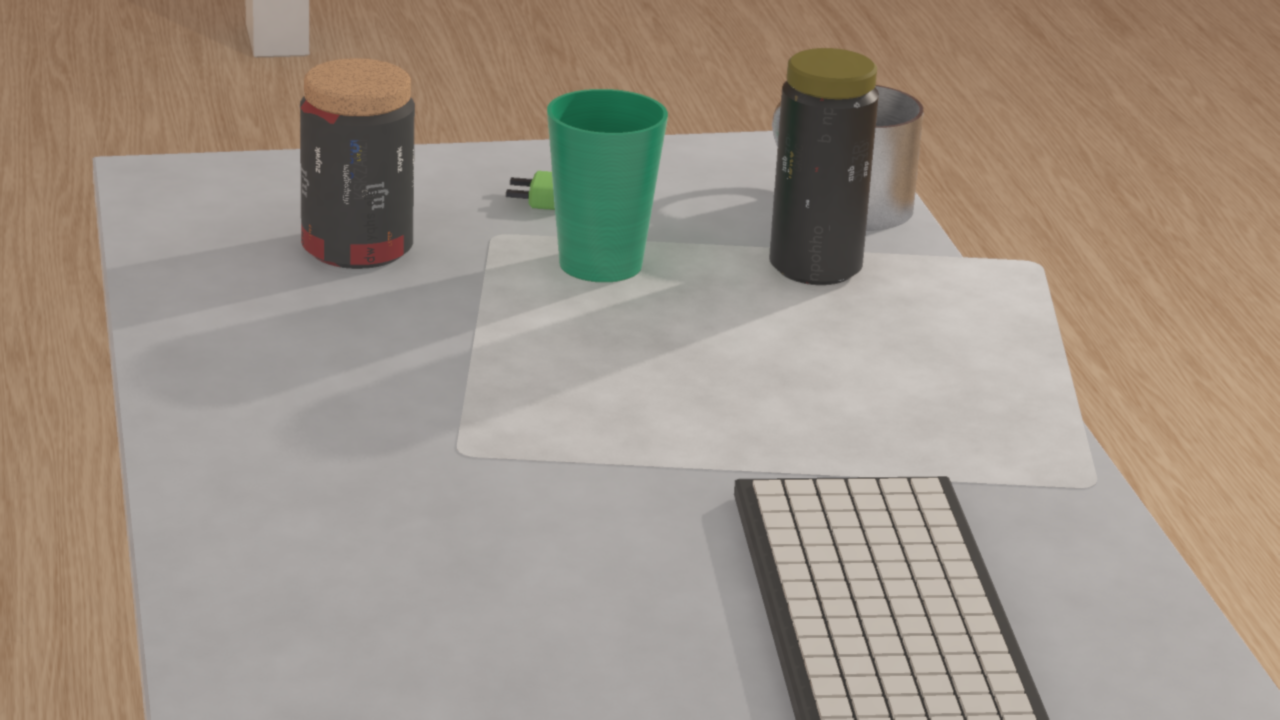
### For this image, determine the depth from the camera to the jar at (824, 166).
1.88 m

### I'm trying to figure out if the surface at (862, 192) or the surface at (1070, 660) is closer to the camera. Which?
The surface at (1070, 660)

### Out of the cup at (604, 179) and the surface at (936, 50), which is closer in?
The cup at (604, 179)

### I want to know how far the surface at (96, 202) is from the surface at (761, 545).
0.67 m

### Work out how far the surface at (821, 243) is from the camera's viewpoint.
1.91 m

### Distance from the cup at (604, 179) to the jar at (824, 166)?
0.15 m

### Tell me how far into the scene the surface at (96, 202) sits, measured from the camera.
2.01 m

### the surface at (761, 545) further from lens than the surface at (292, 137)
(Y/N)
N

